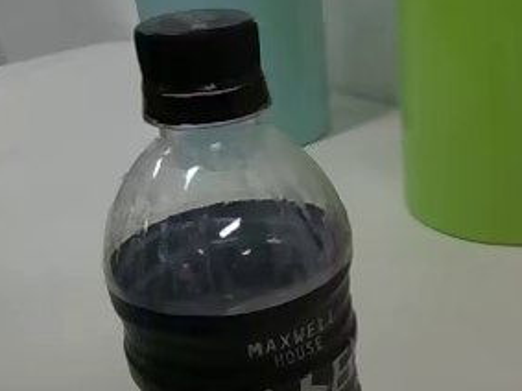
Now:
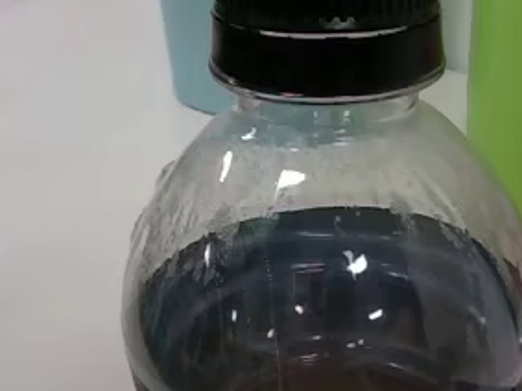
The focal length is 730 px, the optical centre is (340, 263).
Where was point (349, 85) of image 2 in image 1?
[214, 119]
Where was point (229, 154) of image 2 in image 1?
[158, 161]
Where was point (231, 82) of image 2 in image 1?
[154, 122]
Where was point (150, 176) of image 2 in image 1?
hidden
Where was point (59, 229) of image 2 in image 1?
[69, 253]
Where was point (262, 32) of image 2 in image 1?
[167, 95]
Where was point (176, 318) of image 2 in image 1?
[130, 250]
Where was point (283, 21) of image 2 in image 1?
[176, 88]
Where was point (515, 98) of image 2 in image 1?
[432, 129]
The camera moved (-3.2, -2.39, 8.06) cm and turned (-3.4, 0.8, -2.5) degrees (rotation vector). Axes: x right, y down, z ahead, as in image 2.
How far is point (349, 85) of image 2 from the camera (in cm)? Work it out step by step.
Match in image 1: (214, 119)
Lens distortion: small
Without the rotation = (214, 119) rotated by (3.4, -0.8, 2.5) degrees = (209, 67)
Disparity in x = 209 − 349 = -140 px
Pixels from centre = 209 − 340 = -131 px
Depth = (focal length × move right − pixels from centre × move ahead) ÷ disparity = (730 × (-3.2) − (-131) × 8.06) ÷ (-140) = (-2336 − (-1055.86)) ÷ (-140) = -1280.14 ÷ (-140) = 9.1 cm
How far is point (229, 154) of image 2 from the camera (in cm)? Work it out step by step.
Match in image 1: (158, 161)
Lens distortion: small
Without the rotation = (158, 161) rotated by (3.4, -0.8, 2.5) degrees = (151, 108)
Disparity in x = 151 − 229 = -78 px
Pixels from centre = 151 − 340 = -189 px
Depth = (focal length × move right − pixels from centre × move ahead) ÷ disparity = (730 × (-3.2) − (-189) × 8.06) ÷ (-78) = (-2336 − (-1523.34)) ÷ (-78) = -812.66 ÷ (-78) = 10.4 cm
